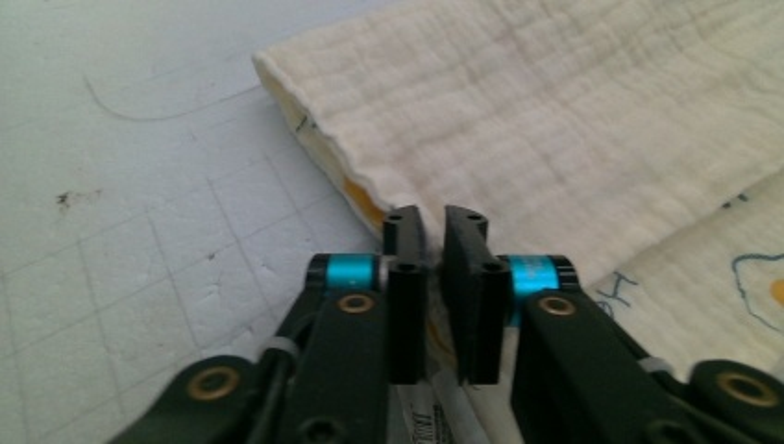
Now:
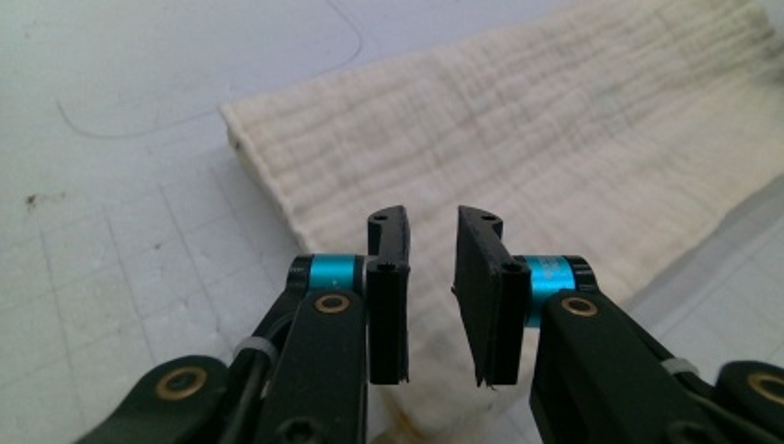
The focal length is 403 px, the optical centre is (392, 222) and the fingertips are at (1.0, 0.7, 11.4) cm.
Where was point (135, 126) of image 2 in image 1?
[175, 106]
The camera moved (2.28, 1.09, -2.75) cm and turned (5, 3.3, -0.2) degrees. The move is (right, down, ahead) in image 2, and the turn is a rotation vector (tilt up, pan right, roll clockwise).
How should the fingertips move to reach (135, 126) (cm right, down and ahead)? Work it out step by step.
Match in image 1: (175, 106)
Lens distortion: small, but the point shifts too little to triangulate reliably
Depth by eye ≈ 16.8 cm
Right of the camera = (x − centre x) × depth ÷ focal length = (135 − 392) × 16.8 ÷ 403 = -10.7 cm
Down from the camera = (y − centre y) × depth ÷ focal length = (126 − 222) × 16.8 ÷ 403 = -4.0 cm
From the fingertips = (right, down, depth) − fingertips = (-10.7, -4.0, 16.8) − (1.0, 0.7, 11.4) = (-11.7, -4.7, 5.4) cm
Between the fingers? no
